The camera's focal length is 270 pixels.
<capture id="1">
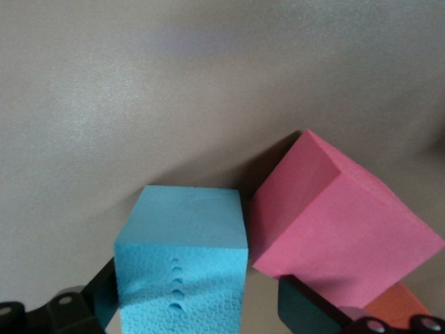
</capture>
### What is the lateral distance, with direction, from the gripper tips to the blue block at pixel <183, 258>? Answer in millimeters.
left by 8 millimeters

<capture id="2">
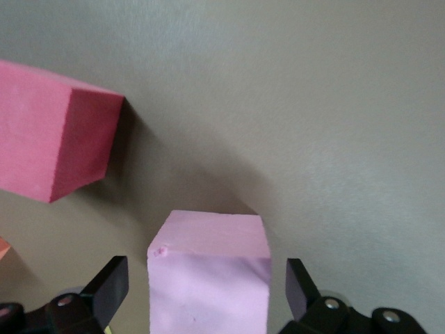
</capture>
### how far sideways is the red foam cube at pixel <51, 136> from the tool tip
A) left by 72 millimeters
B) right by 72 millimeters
A) left by 72 millimeters

